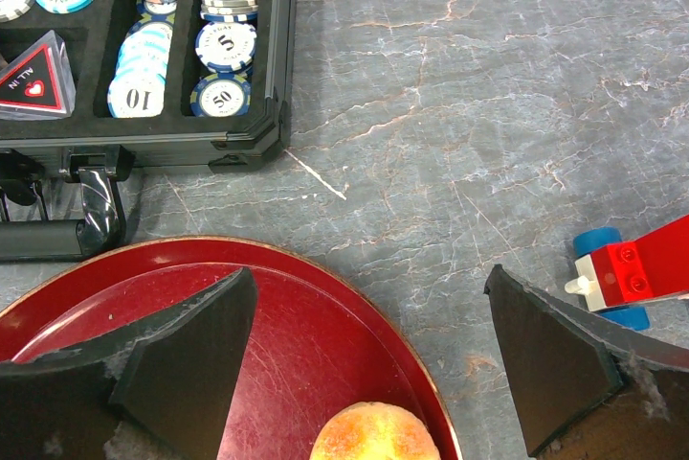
Question: Which way should the triangular marker at 30,93 slide to get closer to the centre of the photo, right or left?
Answer: right

Question: Hand placement for shoving the triangular marker at 30,93 toward the gripper: left or right side of it, from the camera's view?
Answer: left

